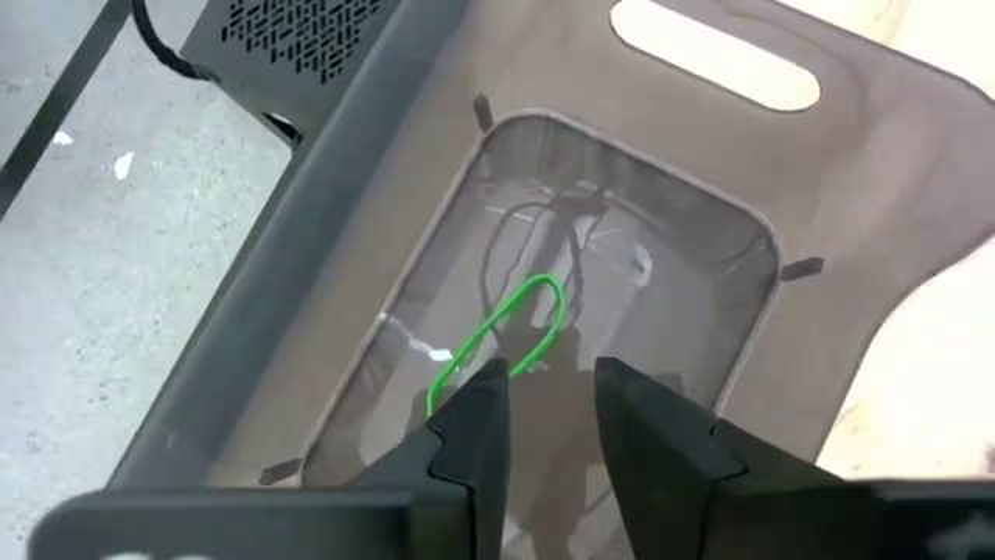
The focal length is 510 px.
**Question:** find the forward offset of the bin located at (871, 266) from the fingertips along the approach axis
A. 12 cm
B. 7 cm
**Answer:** B. 7 cm

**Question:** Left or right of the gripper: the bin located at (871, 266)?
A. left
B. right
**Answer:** B. right

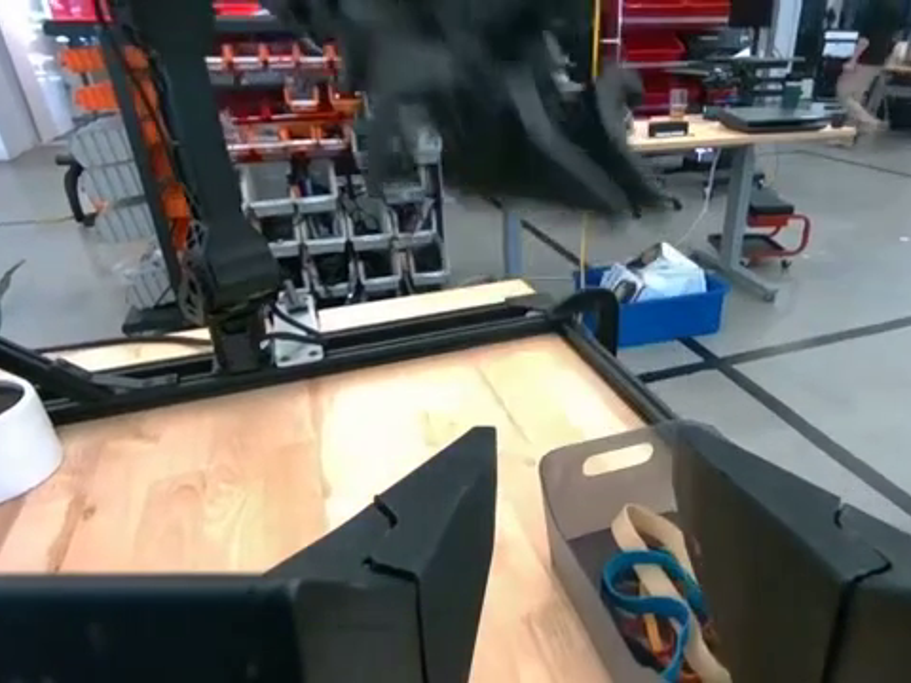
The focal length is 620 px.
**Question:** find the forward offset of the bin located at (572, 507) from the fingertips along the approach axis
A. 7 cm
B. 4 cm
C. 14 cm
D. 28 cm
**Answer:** D. 28 cm

